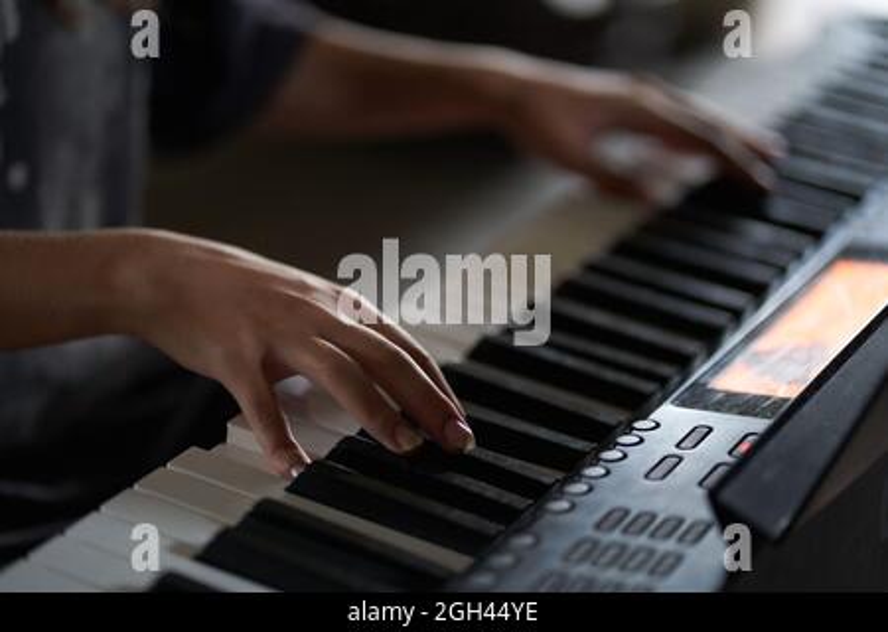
depth of the black key at (x=393, y=508)
A rough figure will do.
97 centimeters
depth from camera for the surface at (x=379, y=372)
A rough figure will do.
98 centimeters
Checking: how far is the white key at (x=332, y=516) from the surface at (x=371, y=352)? A rough figure will do.
7 centimeters
camera to the white key at (x=332, y=516) distance pls
A rough figure will do.
97 centimeters
How far away from the viewer does the surface at (x=371, y=352) sit? A rough figure will do.
98 centimeters
